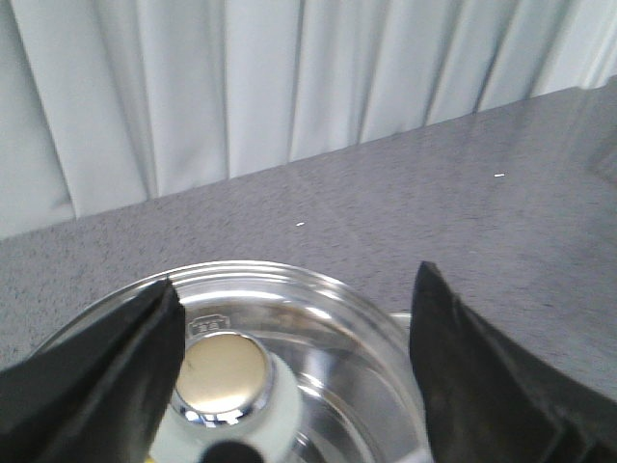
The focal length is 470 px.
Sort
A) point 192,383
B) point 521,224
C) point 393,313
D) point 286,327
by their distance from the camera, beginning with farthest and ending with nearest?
point 521,224
point 393,313
point 286,327
point 192,383

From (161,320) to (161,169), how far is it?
510mm

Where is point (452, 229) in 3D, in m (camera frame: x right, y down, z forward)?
(0.177, 0.023, 0.584)

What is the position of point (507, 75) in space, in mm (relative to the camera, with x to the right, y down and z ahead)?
(348, -236, 835)

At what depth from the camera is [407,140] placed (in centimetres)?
75.7

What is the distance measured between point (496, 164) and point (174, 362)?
2.269 feet

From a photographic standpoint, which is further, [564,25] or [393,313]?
[564,25]

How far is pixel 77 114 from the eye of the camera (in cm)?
47.7

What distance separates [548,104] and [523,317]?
1.864 feet

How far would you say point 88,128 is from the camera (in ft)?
1.619

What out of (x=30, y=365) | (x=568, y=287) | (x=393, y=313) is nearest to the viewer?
(x=30, y=365)

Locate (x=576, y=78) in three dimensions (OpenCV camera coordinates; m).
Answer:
(0.537, -0.264, 0.958)

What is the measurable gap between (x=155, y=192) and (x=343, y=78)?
11.50 inches

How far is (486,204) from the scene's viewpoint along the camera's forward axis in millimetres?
630

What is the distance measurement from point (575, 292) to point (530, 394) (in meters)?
0.508

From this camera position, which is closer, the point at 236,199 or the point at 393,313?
the point at 393,313

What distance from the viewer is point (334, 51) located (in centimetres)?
61.1

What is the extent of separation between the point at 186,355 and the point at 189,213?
39.4 centimetres

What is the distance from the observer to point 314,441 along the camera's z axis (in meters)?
0.297

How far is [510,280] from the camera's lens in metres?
0.519

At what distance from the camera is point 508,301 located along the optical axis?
0.494 m

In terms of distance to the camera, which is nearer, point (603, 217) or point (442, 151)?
point (603, 217)

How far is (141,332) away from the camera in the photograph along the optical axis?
0.295 ft
